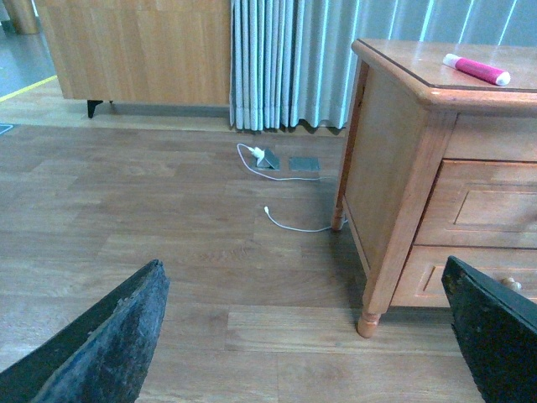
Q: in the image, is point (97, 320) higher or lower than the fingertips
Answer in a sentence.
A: In the image, point (97, 320) appears lower than the fingertips.
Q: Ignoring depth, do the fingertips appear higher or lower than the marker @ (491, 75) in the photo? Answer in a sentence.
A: The fingertips are lower in the photo.
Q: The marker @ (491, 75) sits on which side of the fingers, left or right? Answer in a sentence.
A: From the hand's current position, the marker @ (491, 75) is to the right.
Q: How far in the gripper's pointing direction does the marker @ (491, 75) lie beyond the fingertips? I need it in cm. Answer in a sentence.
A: Only counting the approach direction, the marker @ (491, 75) is forward of the fingertip plane by 36 centimeters.
